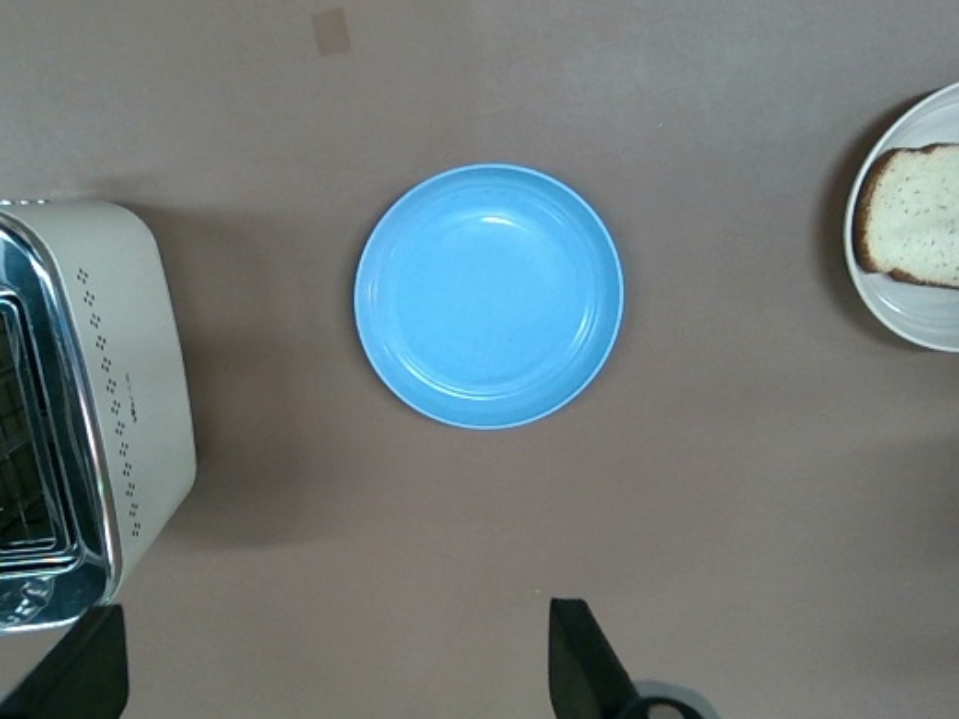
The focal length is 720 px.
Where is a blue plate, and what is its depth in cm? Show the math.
Position in the image: (489, 277)
Opposite edges: (355, 296), (622, 296)
Size in pixels = 622 - 355 = 267 px
Actual size ≈ 19.9 cm
Distance from the camera = focal length × actual size / size in pixels = 720 × 19.9 / 267 = 53.7 cm
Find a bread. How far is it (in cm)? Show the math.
Position in the image: (911, 218)
Opposite edges: (912, 150), (912, 282)
Size in pixels = 282 - 150 = 132 px
Actual size ≈ 9.6 cm
Distance from the camera = focal length × actual size / size in pixels = 720 × 9.6 / 132 = 52.4 cm
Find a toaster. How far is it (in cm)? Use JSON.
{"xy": [26, 305], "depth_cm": 37.6}
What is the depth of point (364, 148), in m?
0.53
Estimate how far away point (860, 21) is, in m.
0.51
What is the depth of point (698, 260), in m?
0.54
